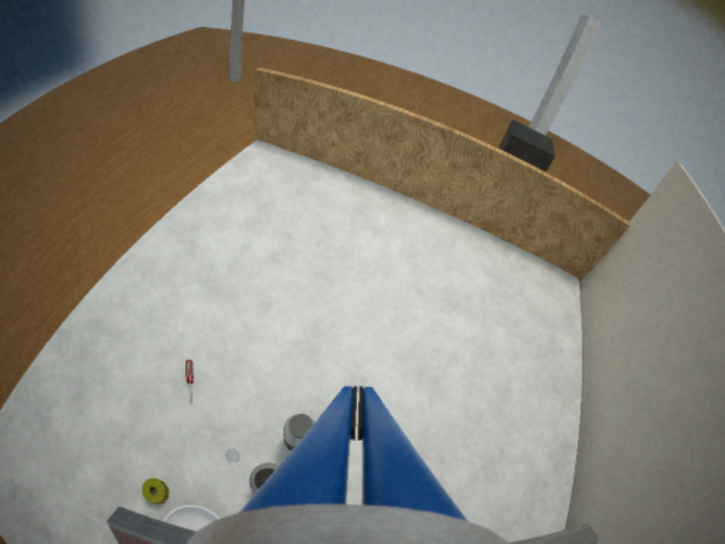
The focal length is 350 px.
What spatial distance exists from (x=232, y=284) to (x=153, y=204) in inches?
60.41

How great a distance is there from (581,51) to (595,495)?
251.6 cm

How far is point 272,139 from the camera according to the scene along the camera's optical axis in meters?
0.886

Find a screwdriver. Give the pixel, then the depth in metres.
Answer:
[190, 376], 0.471 metres

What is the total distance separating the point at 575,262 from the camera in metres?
0.784

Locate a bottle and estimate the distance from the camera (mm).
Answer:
(296, 429), 380 mm

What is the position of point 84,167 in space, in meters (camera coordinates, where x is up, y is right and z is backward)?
(0.737, -1.970, -1.807)

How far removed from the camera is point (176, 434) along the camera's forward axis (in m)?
0.421

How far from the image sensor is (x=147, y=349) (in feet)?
1.604

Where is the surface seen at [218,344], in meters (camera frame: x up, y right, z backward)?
(-0.120, -0.236, -0.526)

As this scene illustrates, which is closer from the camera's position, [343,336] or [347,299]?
[343,336]

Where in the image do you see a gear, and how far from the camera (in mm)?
(150, 490), 349 mm

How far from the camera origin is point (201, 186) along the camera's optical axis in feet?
2.454

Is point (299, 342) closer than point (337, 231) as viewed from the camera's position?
Yes

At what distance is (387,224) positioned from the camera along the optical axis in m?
0.780

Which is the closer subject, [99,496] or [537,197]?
[99,496]

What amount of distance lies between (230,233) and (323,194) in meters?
0.244

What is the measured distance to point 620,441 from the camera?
0.422m

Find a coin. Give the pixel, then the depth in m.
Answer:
(232, 455), 0.422 m

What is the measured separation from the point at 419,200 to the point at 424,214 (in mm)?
49

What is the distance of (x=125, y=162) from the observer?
1906mm
